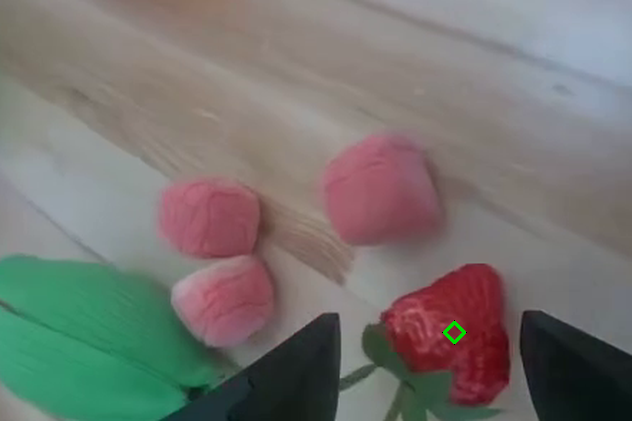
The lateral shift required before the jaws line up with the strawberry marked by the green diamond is 0.4 centimetres to the right.
